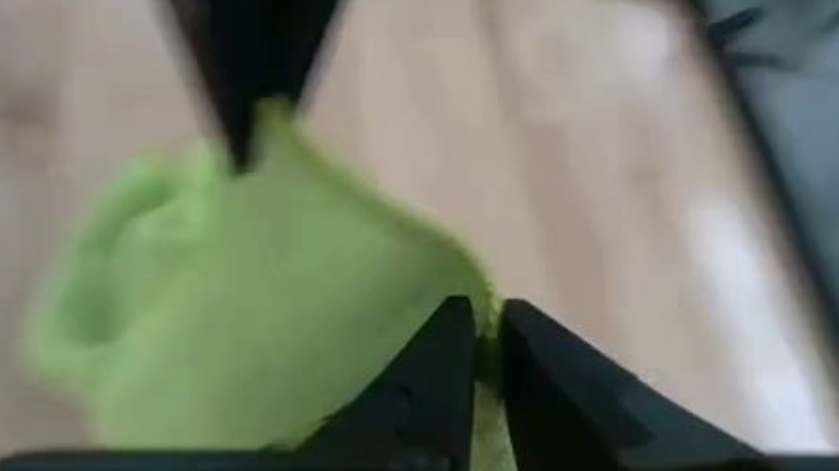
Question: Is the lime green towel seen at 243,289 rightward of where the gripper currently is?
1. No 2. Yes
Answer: 1. No

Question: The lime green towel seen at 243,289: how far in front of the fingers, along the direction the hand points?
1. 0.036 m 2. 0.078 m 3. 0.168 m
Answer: 1. 0.036 m

